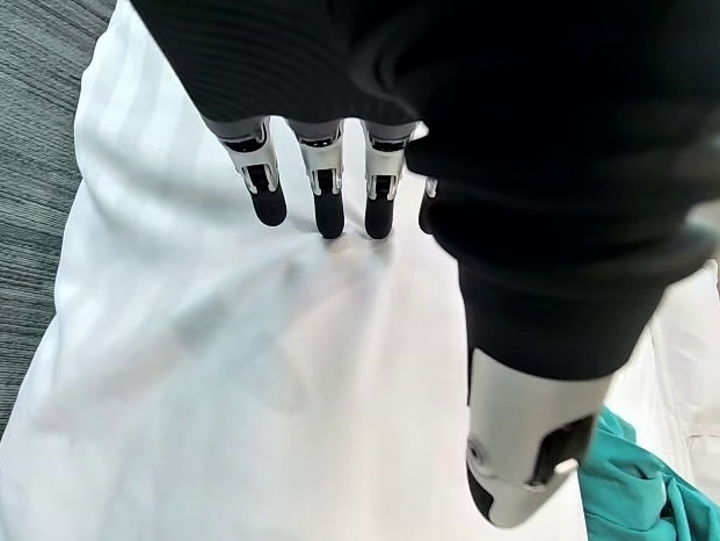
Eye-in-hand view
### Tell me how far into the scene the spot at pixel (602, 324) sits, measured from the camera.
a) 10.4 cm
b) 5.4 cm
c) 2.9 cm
b

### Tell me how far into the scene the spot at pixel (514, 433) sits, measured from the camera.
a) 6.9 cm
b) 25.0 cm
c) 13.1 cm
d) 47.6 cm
a

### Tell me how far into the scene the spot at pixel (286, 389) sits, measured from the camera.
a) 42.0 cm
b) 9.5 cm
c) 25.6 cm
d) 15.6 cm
d

